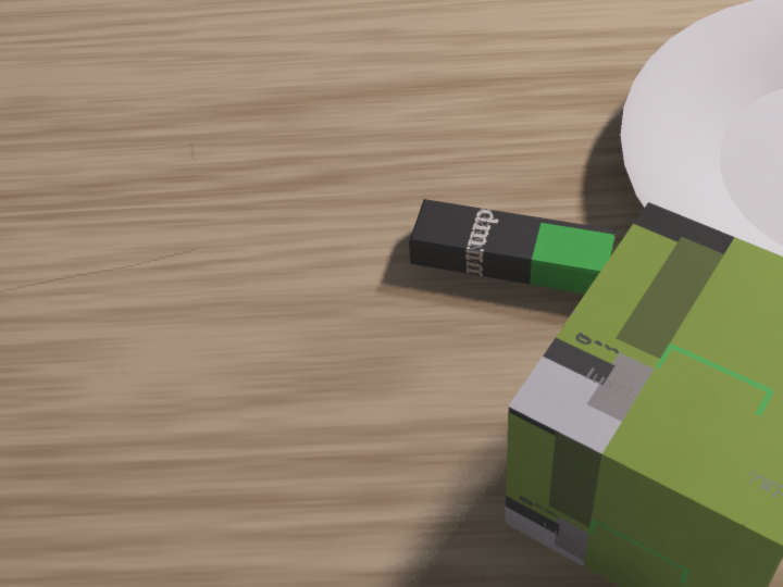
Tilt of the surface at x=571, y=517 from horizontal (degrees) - 90°
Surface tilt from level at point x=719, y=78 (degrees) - 21°
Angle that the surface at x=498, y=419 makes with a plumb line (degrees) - 90°
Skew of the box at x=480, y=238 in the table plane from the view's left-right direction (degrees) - 16°
